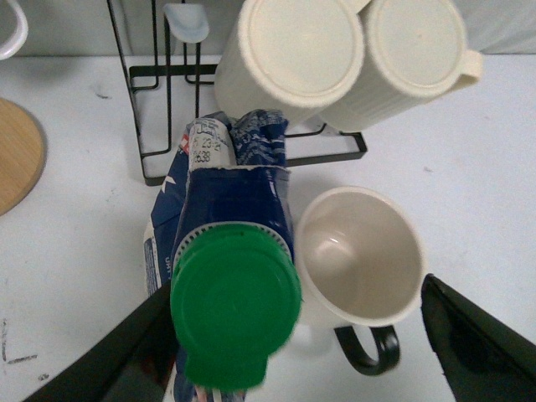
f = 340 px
fingertip proximity the cup near (360,255) or the green cap near (234,314): The green cap.
